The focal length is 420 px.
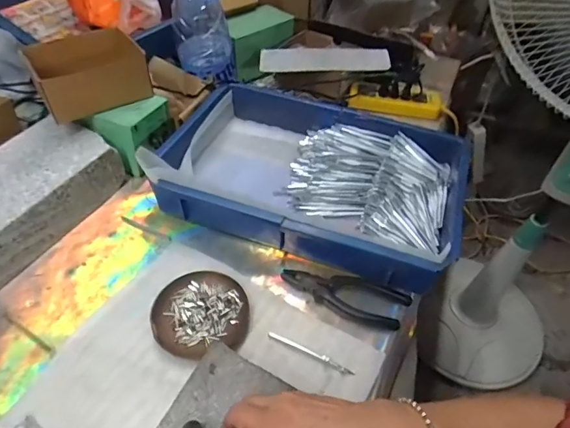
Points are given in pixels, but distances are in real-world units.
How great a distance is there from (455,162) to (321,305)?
33.4 centimetres

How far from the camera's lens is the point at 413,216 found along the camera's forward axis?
0.582 m

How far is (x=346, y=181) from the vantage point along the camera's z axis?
0.669 meters

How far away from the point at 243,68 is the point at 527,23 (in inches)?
20.66

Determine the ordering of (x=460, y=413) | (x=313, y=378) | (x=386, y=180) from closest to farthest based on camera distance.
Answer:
(x=460, y=413) → (x=313, y=378) → (x=386, y=180)

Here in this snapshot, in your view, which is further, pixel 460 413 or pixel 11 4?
pixel 11 4

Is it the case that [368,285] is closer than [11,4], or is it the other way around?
[368,285]

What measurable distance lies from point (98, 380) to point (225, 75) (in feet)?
1.858

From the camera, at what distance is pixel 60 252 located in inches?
23.15

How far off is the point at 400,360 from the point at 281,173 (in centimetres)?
33.7

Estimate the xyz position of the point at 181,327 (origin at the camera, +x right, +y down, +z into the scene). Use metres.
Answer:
(-0.127, 0.139, 0.510)

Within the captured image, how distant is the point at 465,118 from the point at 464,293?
1.760ft

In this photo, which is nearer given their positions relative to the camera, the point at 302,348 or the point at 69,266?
the point at 302,348

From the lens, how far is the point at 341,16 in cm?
100.9

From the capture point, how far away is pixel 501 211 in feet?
4.387

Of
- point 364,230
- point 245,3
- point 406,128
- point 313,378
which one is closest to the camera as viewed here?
point 313,378

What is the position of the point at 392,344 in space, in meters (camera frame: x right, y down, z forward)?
(0.132, 0.161, 0.512)

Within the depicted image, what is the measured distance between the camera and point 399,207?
0.585m

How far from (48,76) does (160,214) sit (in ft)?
0.823

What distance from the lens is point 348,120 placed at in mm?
720

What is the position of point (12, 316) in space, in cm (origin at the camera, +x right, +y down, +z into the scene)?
(-34.3, 12.8, 52.3)

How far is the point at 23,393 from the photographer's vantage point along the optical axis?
46.1cm

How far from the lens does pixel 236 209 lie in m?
0.549
